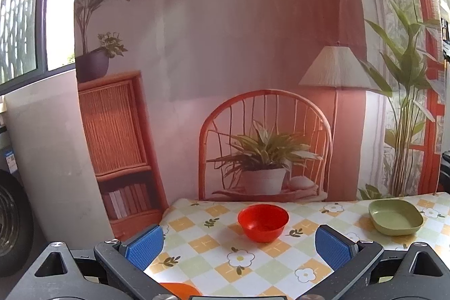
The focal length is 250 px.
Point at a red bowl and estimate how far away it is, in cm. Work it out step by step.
Position in the image: (262, 223)
Edge pixels: (239, 223), (286, 223)
Apparent size = 286 - 239 = 47 px
Actual size: about 11.0 cm
Distance from the camera = focal length * actual size / apparent size = 250 * 11.0 / 47 = 58.5 cm
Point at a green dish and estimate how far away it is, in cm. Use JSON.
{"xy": [394, 217], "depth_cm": 57.8}
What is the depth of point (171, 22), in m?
0.571
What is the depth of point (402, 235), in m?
0.494
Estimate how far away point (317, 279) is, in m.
0.430
